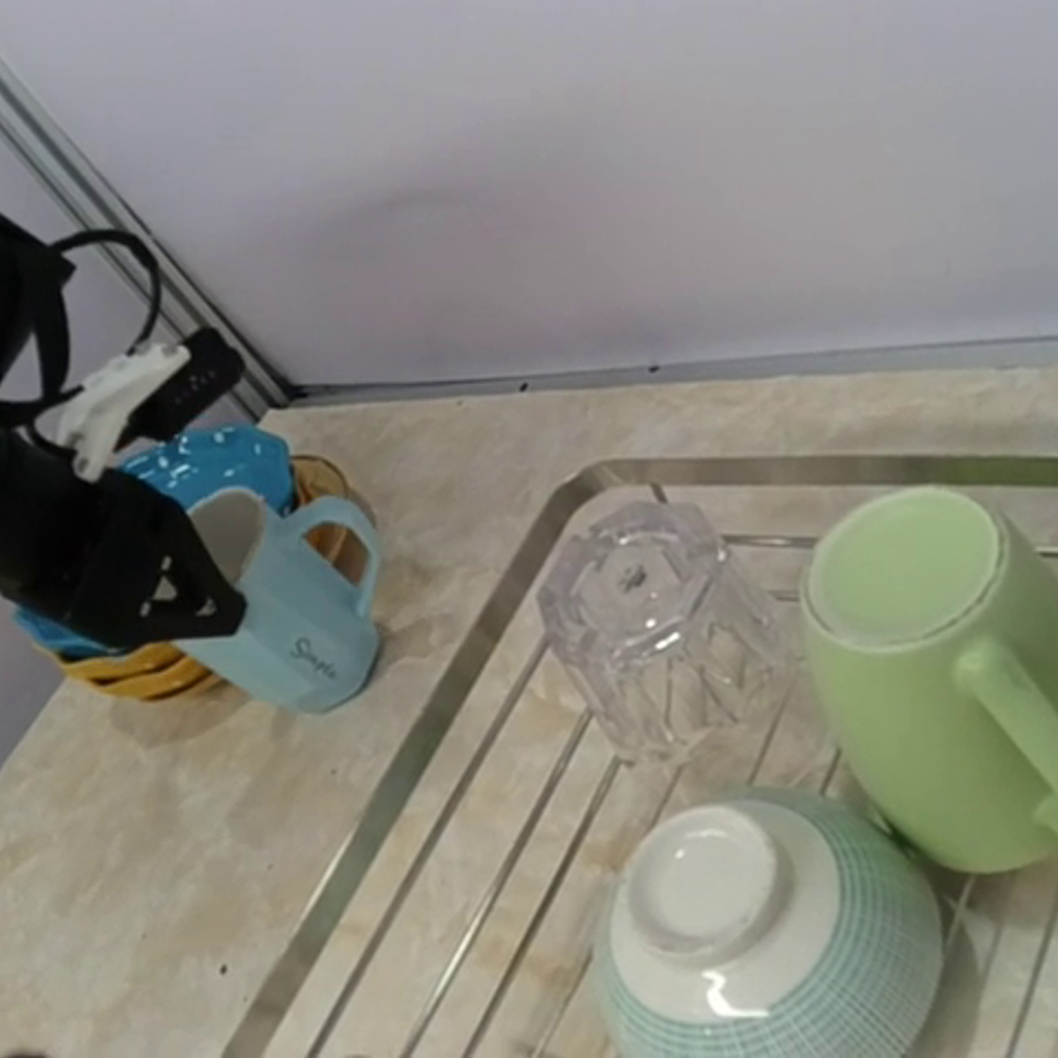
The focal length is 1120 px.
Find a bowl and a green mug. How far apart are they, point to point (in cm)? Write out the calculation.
Bowl: pixel (768, 937), depth: about 29.1 cm
Green mug: pixel (942, 673), depth: about 27.1 cm
Difference in the image plane: about 8.4 cm
Depth difference = 29.1 - 27.1 = 2.0 cm
Distance = sqrt(difference in the image plane^2 + depth difference^2) = sqrt(8.4^2 + 2.0^2) = 8.6 cm
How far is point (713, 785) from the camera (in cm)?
43.3
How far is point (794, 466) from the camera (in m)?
0.364
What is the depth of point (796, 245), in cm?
56.4
